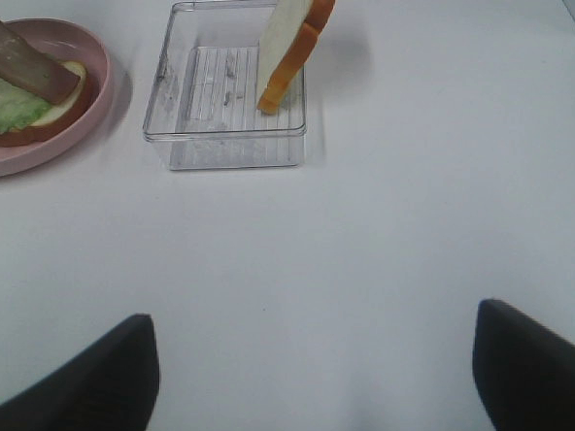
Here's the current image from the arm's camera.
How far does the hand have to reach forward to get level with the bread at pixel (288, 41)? Counting only the direction the gripper points, the bread at pixel (288, 41) is ahead of the jaw tips by 33.7cm.
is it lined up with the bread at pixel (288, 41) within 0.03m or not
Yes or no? No
